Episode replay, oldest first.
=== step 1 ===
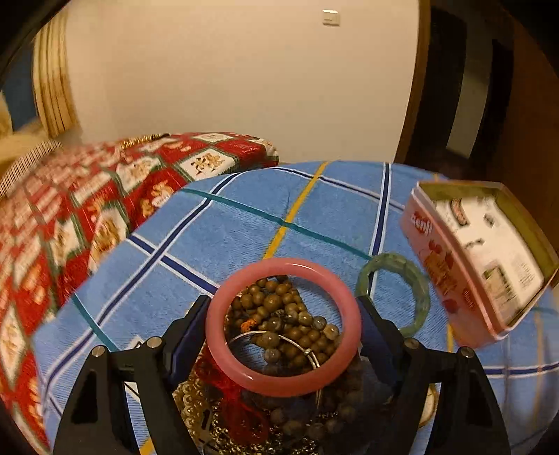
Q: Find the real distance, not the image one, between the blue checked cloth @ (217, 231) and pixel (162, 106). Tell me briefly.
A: approx 164.1 centimetres
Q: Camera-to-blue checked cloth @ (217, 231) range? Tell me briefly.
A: Depth: 17.1 centimetres.
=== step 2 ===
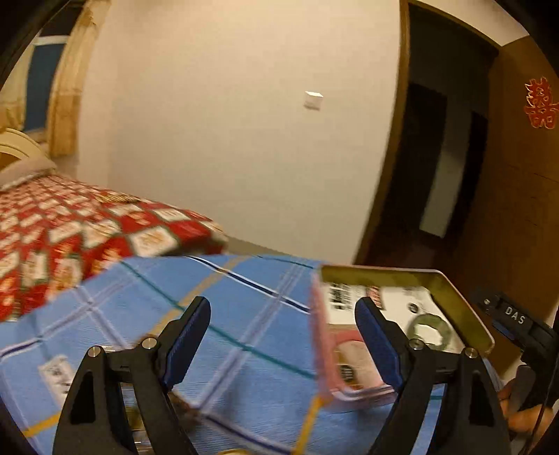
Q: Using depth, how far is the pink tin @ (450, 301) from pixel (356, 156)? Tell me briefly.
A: Approximately 102.1 centimetres.
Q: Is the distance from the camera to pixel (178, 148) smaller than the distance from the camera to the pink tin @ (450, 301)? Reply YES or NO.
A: NO
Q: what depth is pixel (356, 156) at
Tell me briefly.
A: Close to 106.1 centimetres.
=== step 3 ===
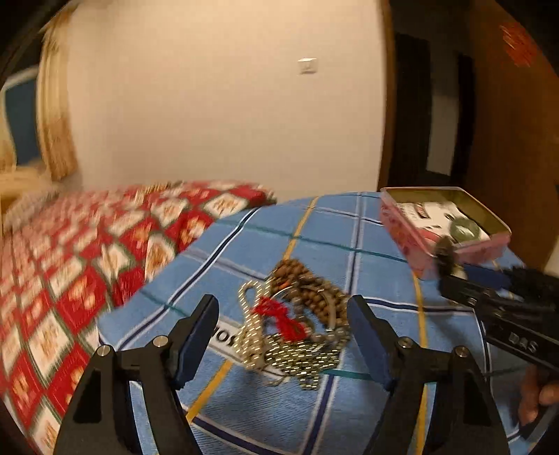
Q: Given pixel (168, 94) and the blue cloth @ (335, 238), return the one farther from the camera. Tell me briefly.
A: I think pixel (168, 94).
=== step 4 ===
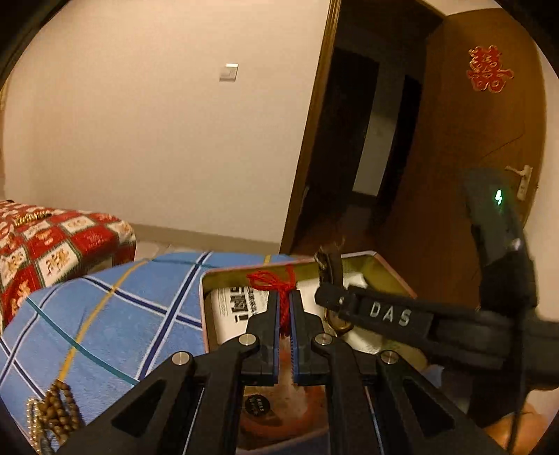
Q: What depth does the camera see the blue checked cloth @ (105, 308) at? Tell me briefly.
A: 15.5 centimetres.
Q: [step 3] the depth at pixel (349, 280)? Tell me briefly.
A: I'd say 22.0 centimetres.
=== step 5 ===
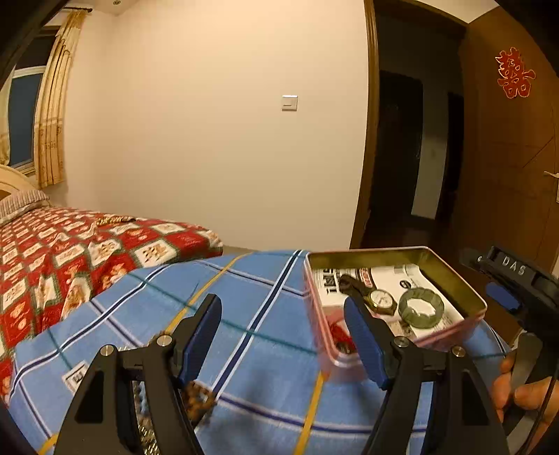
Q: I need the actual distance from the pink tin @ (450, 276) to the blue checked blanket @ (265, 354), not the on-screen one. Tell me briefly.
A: Roughly 25.5 centimetres.
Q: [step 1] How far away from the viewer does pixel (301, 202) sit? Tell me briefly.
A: Close to 19.7 centimetres.
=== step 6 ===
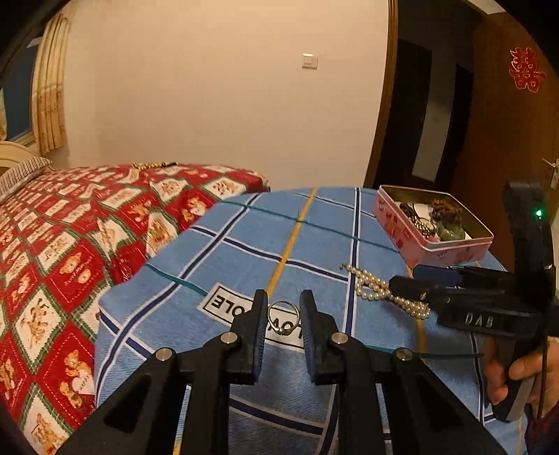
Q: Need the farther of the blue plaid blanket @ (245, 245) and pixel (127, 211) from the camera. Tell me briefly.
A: Pixel (127, 211) sits farther back.
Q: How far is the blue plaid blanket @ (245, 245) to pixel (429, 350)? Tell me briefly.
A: Looks like 22.6 centimetres.
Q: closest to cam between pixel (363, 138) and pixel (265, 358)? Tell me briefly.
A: Pixel (265, 358) is in front.
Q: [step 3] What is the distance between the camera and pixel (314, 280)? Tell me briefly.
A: Close to 19.0 centimetres.
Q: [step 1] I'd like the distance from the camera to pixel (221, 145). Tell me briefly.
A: About 35.3 centimetres.
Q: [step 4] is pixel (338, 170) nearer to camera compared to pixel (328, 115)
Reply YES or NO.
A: NO
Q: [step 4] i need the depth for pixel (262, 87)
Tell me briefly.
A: Looks like 88.0 centimetres.
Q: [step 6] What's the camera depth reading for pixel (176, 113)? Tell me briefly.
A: 118.7 centimetres or so.
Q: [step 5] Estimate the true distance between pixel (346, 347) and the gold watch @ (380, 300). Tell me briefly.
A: It's about 8.0 centimetres.
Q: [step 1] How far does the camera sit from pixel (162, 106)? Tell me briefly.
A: It's roughly 118.0 centimetres from the lens.
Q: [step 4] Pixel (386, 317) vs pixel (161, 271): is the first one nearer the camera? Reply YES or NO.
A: YES
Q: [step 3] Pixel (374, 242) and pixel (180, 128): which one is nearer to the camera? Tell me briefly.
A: Pixel (374, 242) is closer to the camera.
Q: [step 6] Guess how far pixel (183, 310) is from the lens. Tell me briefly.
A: It's about 15.6 centimetres away.
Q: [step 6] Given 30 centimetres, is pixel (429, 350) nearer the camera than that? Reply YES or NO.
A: YES
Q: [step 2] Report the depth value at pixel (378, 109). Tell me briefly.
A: Estimated at 91.6 centimetres.
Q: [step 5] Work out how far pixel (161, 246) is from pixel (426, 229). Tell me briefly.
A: About 317.1 centimetres apart.
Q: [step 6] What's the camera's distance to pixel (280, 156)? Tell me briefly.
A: Around 130.2 centimetres.
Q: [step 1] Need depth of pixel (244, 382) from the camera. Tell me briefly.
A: About 7.8 centimetres from the camera.
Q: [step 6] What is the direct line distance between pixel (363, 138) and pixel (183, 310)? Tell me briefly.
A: About 132.8 centimetres.
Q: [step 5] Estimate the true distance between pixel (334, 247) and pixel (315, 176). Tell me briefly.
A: I'd say 46.7 centimetres.
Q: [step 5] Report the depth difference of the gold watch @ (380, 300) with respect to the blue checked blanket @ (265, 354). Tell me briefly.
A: 5.0 centimetres behind.
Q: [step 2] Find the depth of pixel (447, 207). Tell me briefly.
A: About 232.6 centimetres from the camera.
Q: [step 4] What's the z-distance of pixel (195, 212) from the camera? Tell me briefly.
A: That's 121.4 centimetres.
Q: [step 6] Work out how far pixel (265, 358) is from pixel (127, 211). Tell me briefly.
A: roughly 30.6 centimetres
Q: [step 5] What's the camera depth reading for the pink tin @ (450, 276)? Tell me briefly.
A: I'd estimate 22.4 centimetres.
